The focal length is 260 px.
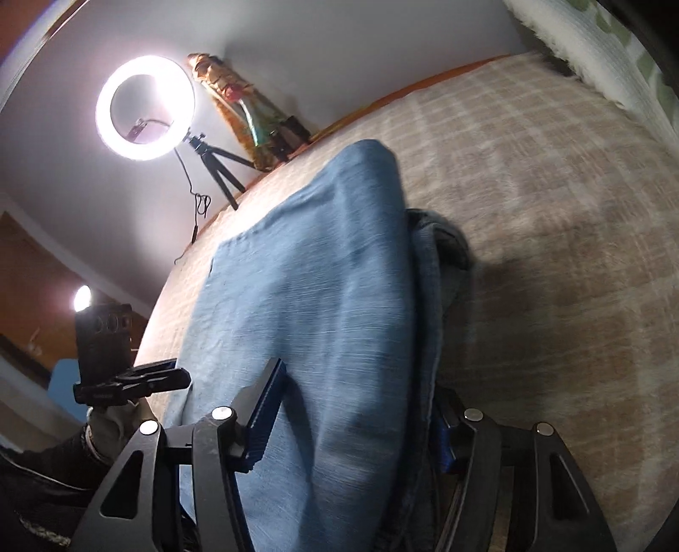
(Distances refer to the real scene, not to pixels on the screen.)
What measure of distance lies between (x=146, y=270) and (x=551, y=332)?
139.6 cm

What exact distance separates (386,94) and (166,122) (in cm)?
46.7

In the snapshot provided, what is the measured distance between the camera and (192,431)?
6.5 centimetres

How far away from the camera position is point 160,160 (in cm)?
54.1

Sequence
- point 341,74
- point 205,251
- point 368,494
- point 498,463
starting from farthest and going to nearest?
1. point 205,251
2. point 341,74
3. point 368,494
4. point 498,463

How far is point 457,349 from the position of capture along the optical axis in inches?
4.40

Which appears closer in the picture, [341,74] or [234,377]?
[234,377]

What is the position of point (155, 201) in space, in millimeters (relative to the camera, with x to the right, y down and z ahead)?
(-610, -291, 670)

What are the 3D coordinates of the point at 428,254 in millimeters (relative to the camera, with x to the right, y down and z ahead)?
(35, -14, 99)

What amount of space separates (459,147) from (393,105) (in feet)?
0.73

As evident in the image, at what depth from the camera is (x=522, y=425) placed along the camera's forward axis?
0.07 m

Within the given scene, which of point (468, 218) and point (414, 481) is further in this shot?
point (468, 218)

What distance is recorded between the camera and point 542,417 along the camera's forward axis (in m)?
0.07

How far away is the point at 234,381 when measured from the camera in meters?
0.15

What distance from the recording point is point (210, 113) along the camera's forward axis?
42.5 centimetres

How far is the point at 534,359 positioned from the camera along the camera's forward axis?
8.5cm

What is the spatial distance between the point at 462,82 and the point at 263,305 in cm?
39.0
